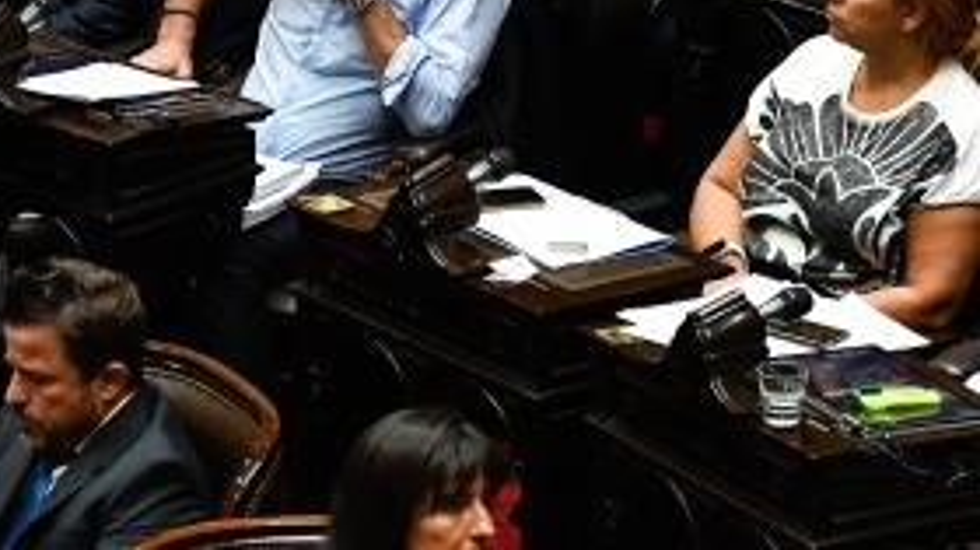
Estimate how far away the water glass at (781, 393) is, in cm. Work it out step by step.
Endpoints: (781, 358), (781, 428)
Real span ≈ 7.7 cm
Span in pixels = 428 - 358 = 70 px
Focal length ≈ 9320 px
Depth = focal length · real span / span in pixels = 9320 · 7.7 / 70 = 1025.2 cm
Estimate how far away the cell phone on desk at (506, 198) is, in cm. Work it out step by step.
Endpoints: (477, 197), (542, 196)
Real span ≈ 7.8 cm
Span in pixels = √((542 - 477)² + (197 - 196)²) = 65 px
Depth = focal length · real span / span in pixels = 9320 · 7.8 / 65 = 1118.4 cm
